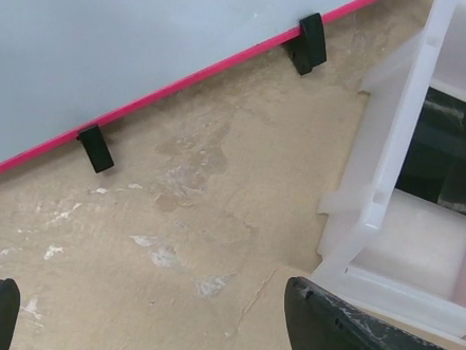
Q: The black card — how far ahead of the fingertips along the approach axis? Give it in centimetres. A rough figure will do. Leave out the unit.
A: 15
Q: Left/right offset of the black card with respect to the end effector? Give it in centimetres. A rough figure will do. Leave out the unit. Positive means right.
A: 20
